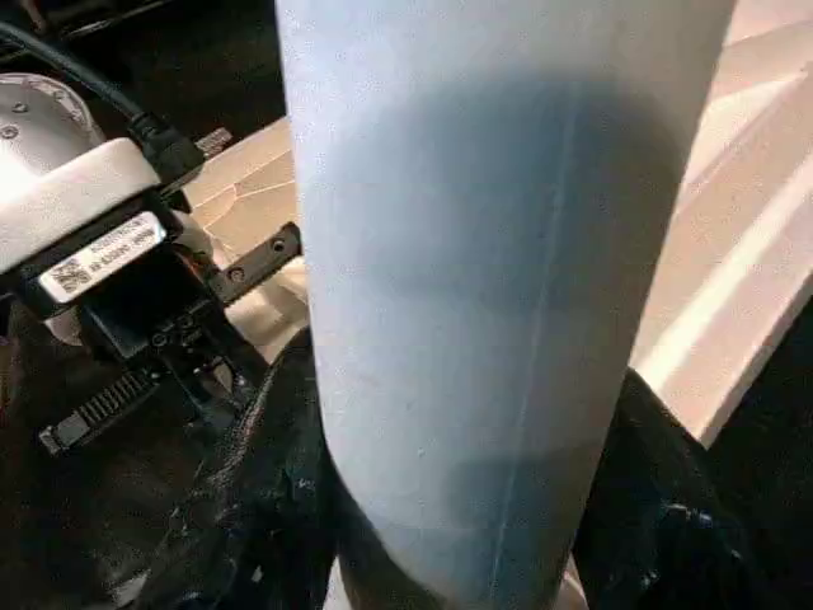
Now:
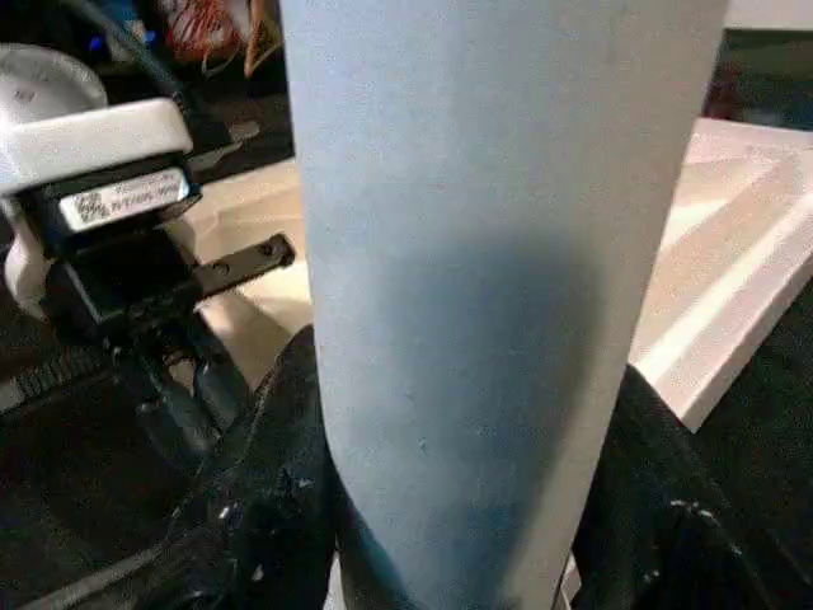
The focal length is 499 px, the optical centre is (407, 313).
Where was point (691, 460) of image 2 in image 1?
on the gripper
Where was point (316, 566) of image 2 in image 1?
on the gripper
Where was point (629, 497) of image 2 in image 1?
on the gripper
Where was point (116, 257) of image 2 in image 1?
[132, 302]
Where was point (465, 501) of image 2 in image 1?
moved
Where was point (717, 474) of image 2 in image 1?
on the gripper
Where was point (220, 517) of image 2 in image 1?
on the gripper
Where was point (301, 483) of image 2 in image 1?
on the gripper
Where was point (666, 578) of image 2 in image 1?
on the gripper
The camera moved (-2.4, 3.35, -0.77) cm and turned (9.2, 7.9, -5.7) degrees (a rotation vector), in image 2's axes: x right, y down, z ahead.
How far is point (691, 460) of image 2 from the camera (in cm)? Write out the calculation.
Match in image 1: it moves with the camera, so can't triangulate
Estimated depth ≈ 6.5 cm
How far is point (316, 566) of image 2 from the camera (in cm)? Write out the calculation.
Match in image 1: it moves with the camera, so can't triangulate
Estimated depth ≈ 7.0 cm
